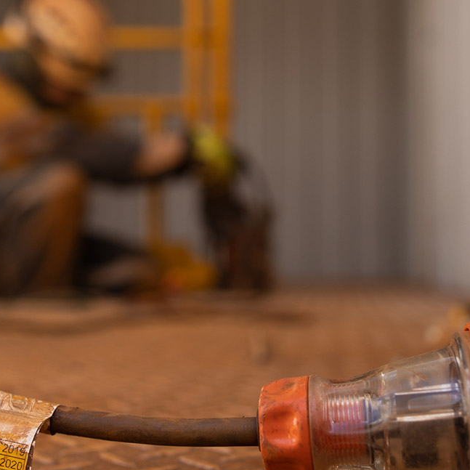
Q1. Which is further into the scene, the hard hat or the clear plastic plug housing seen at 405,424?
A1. hard hat

